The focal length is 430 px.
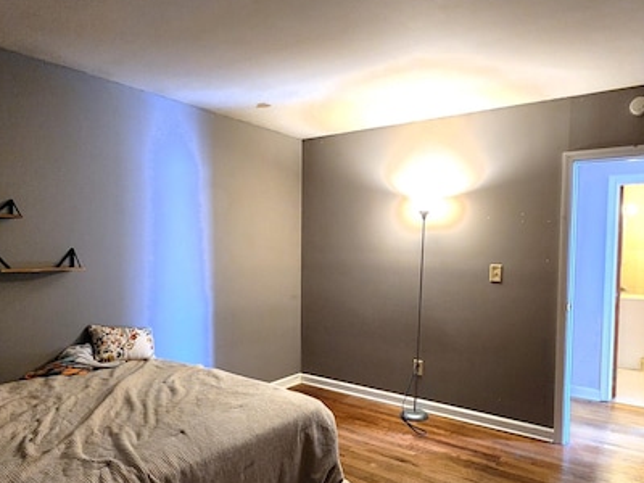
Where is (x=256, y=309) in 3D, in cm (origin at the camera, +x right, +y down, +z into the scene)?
(-56, 62, 391)

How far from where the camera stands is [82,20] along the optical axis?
219 centimetres

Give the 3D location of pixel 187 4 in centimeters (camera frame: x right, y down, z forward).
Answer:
(-57, -103, 200)

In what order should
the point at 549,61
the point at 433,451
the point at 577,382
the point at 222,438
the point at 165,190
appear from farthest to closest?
the point at 577,382 > the point at 165,190 > the point at 433,451 > the point at 549,61 > the point at 222,438

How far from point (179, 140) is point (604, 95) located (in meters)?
3.00

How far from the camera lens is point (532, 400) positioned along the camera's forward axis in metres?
2.95

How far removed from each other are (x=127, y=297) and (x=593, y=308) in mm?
3962

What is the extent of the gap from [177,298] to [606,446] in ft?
10.8

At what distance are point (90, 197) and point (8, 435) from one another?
5.09 feet

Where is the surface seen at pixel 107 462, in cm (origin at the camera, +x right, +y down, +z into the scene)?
(-74, 77, 155)

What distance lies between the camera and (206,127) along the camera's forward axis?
3.55 metres

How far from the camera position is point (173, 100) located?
3.34m

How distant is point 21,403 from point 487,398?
290cm

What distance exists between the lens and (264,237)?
3976 millimetres

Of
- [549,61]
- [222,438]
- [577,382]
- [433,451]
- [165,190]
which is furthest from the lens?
[577,382]

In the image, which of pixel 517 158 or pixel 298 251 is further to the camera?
pixel 298 251

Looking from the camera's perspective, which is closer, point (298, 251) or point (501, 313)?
point (501, 313)

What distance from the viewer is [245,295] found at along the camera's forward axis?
383 centimetres

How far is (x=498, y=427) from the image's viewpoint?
3098mm

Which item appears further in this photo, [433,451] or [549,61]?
[433,451]

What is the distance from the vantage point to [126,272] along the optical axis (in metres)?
3.09

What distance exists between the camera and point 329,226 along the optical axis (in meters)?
4.10

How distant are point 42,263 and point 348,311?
2.34m
